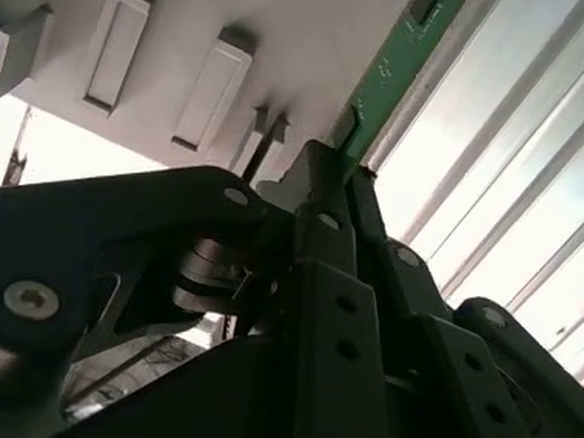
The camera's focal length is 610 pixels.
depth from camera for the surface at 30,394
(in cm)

7.2

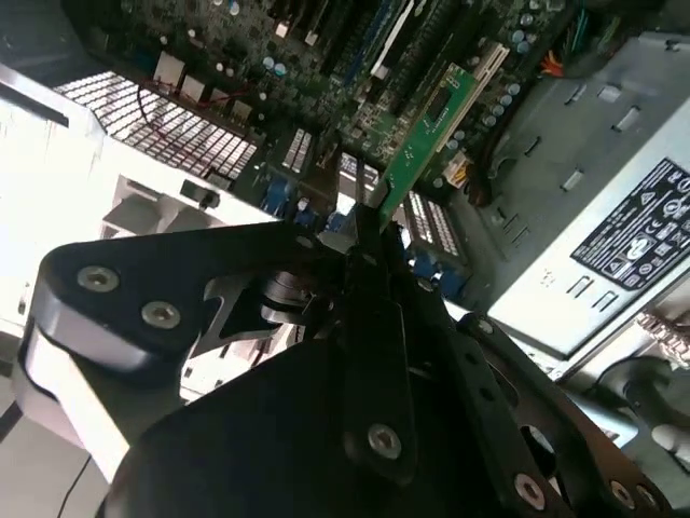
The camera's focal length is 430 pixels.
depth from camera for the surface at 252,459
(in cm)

6.2

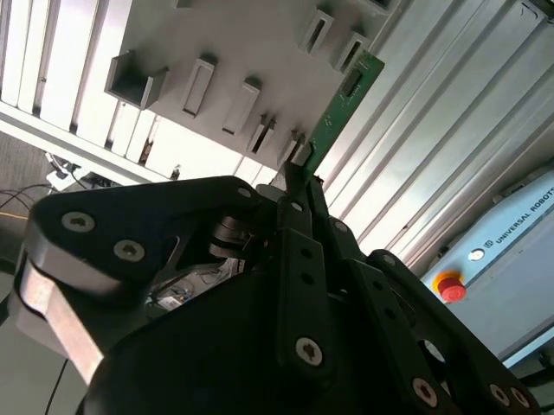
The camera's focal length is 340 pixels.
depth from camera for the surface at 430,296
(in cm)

11.3

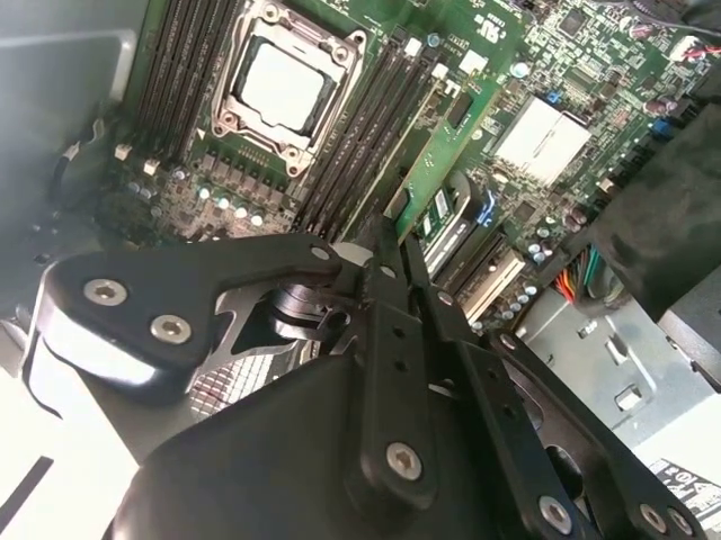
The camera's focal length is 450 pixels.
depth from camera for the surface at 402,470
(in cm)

6.4

